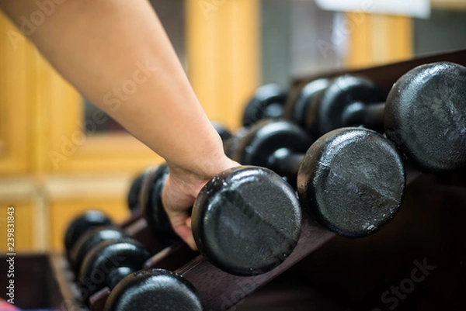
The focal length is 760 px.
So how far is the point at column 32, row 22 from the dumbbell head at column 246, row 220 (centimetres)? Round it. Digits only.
32
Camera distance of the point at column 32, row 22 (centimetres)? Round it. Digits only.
83
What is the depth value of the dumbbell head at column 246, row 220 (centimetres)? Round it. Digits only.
78
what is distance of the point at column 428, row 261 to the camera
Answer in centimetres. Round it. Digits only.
90
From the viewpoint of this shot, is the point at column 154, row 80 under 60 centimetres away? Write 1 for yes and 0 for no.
0
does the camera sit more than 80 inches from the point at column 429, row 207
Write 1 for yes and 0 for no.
0
